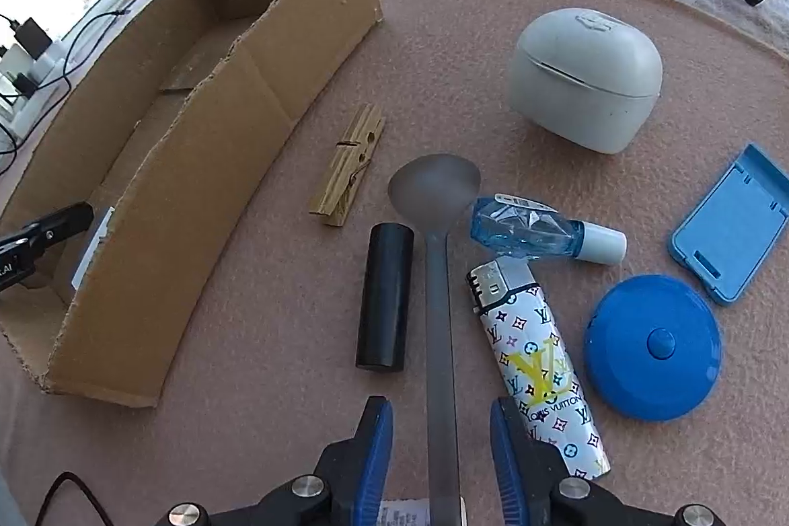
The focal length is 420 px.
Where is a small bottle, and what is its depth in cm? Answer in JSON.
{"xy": [506, 224], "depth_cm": 13.0}
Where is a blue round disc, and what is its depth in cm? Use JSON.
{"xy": [652, 342], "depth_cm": 12.2}
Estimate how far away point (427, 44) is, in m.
0.194
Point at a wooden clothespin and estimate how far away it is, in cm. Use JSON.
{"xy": [335, 196], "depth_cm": 15.9}
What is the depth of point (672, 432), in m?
0.124
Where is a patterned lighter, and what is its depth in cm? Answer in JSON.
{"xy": [510, 303], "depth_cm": 13.7}
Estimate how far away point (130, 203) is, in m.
0.111
